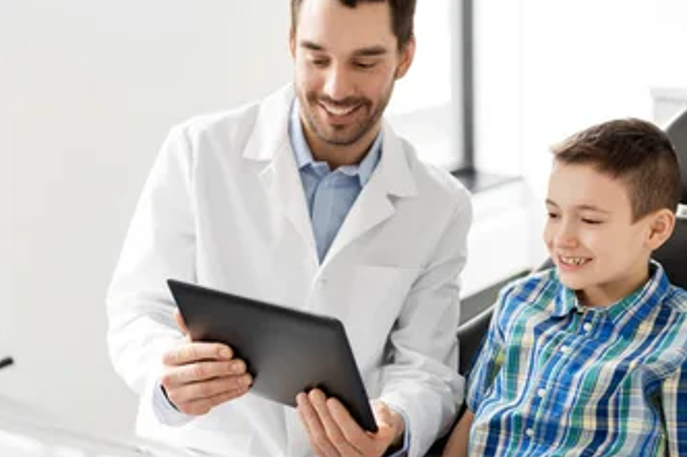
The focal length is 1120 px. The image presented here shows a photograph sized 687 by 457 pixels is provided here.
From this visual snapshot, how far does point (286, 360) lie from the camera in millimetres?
1303

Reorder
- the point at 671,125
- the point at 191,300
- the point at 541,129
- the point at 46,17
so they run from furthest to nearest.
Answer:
the point at 541,129 > the point at 46,17 > the point at 671,125 > the point at 191,300

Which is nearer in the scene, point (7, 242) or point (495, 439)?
point (495, 439)

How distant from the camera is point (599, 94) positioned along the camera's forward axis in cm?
379

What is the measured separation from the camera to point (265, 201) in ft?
5.66

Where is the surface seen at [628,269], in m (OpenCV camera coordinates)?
(0.38, 0.05, 1.49)

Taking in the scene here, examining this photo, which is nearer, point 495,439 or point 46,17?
point 495,439

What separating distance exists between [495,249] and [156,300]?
234cm

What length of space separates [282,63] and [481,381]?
5.29 ft

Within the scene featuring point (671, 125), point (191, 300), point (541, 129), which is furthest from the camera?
point (541, 129)

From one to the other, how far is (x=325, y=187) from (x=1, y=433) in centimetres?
113

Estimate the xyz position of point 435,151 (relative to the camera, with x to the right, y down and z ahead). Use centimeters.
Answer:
(34, -28, 418)

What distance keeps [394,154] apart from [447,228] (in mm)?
143

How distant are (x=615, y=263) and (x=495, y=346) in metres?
0.24

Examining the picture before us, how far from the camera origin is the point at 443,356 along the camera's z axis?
5.56 feet

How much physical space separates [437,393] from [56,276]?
125 cm

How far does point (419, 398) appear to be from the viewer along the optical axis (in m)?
1.54

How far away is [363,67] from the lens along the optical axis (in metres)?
1.66

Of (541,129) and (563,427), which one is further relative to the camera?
(541,129)

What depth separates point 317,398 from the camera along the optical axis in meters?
1.31

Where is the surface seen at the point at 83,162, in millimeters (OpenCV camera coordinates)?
(-594, -151, 2548)

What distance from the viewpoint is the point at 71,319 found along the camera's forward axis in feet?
8.46

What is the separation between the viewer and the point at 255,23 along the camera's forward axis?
2.93 m
